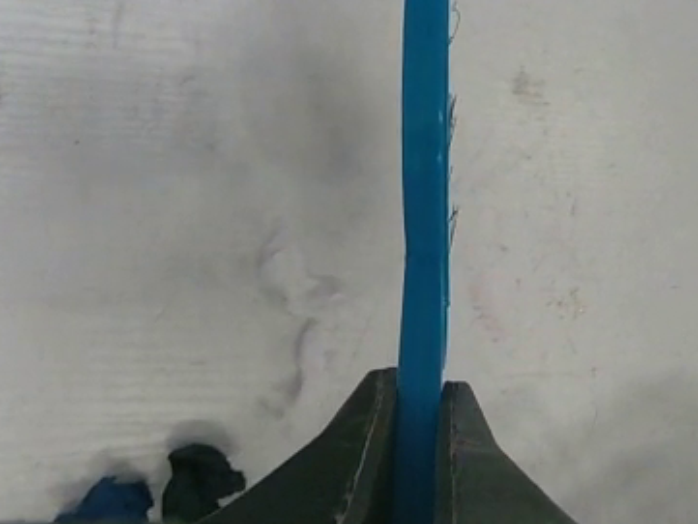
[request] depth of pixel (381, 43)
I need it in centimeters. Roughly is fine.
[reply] It's roughly 29 centimeters from the lens.
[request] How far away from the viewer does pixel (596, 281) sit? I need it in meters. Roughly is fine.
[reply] The camera is 0.34 meters from pixel (596, 281).
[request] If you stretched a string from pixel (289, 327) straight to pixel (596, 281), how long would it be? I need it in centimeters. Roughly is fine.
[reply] roughly 14 centimeters
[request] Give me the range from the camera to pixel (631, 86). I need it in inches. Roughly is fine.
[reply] The camera is 13 inches from pixel (631, 86).
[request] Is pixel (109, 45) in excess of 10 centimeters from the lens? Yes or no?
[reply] Yes.
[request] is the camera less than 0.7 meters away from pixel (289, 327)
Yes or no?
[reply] Yes.
